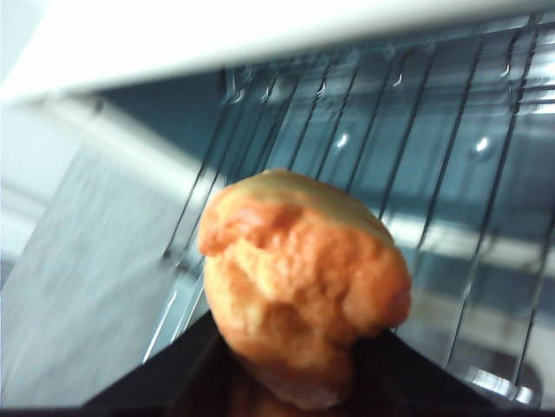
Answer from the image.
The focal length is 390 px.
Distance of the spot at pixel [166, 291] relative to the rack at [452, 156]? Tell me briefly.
Estimated: 11.4 inches.
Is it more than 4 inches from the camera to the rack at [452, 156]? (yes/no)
yes
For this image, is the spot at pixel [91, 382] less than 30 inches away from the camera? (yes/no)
yes
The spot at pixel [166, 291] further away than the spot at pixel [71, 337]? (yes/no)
no
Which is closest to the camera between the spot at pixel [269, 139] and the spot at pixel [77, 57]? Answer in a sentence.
The nearer one is the spot at pixel [77, 57].
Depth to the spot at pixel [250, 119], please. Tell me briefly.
Roughly 12.9 inches.
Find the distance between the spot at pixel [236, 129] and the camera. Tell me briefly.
Approximately 12.6 inches.
